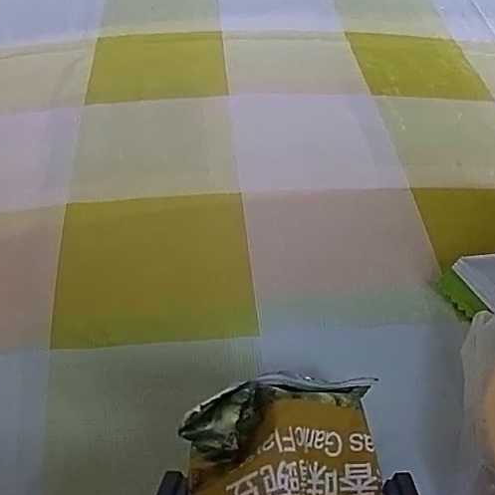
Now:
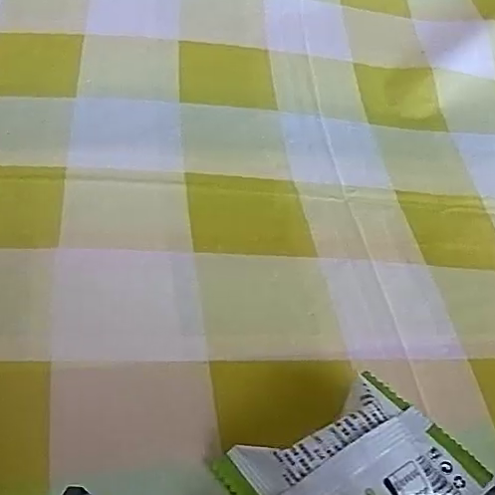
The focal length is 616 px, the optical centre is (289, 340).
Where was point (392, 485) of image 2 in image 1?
out of view
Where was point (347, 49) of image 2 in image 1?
out of view
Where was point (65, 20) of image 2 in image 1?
out of view
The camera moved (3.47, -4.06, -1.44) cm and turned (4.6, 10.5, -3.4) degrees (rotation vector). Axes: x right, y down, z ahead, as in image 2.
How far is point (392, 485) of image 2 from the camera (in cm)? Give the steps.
Same point in image 1: out of view, so can't triangulate
Estimated depth ≈ 17.4 cm
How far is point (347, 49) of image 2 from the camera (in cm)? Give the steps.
Same point in image 1: out of view, so can't triangulate
Estimated depth ≈ 36.7 cm
